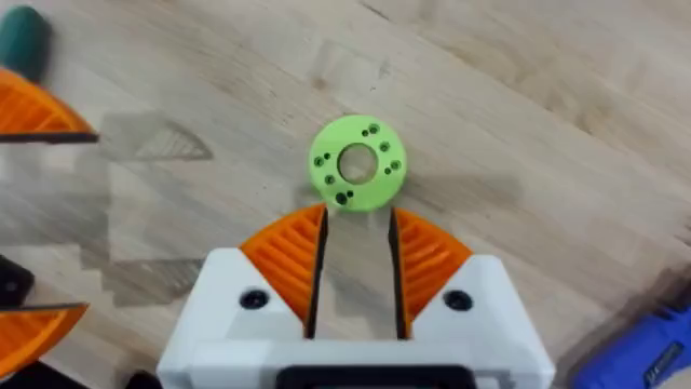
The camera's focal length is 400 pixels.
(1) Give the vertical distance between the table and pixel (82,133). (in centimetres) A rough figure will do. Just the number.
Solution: 17
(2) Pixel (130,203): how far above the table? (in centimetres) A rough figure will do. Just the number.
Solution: 0
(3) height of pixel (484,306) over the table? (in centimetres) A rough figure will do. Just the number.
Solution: 28
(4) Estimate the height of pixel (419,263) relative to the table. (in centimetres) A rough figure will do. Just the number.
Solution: 26
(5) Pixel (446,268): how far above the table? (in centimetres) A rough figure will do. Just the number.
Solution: 26
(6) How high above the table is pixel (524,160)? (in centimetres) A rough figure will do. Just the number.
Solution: 0
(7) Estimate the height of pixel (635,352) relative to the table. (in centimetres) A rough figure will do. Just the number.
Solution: 3
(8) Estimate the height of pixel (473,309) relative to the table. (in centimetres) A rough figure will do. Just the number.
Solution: 28
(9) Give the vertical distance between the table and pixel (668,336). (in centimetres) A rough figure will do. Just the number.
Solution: 3
